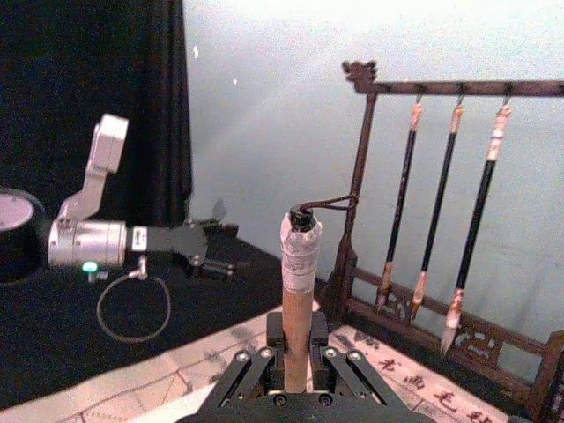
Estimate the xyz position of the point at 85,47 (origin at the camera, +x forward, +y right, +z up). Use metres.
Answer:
(0.833, -0.472, 0.400)

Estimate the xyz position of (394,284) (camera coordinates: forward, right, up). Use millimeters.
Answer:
(426, 141, -89)

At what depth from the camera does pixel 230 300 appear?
1.874 ft

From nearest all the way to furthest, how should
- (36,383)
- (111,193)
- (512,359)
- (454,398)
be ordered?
1. (36,383)
2. (454,398)
3. (512,359)
4. (111,193)

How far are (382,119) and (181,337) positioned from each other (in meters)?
0.441

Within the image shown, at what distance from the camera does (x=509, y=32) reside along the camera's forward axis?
41.8 centimetres

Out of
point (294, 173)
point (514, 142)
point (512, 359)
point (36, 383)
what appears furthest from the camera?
point (294, 173)

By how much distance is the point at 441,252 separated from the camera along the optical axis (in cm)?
50.5

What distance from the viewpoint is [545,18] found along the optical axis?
0.393 meters

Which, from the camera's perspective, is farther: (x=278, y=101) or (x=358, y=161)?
(x=278, y=101)

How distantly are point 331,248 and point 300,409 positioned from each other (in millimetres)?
565

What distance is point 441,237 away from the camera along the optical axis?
1.648 feet

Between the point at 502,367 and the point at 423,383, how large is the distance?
13.4cm

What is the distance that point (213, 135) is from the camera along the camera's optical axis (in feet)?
2.982

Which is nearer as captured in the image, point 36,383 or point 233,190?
point 36,383

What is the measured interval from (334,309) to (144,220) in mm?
723

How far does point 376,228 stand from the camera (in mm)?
581

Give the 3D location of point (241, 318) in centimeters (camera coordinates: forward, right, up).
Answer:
(52.0, -5.7, -16.0)

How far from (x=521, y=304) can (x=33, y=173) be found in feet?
3.242

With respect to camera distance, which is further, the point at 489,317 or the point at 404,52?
the point at 404,52

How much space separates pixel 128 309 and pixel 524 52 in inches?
24.69

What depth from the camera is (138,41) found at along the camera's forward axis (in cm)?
91.0

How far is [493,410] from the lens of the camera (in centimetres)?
37.9
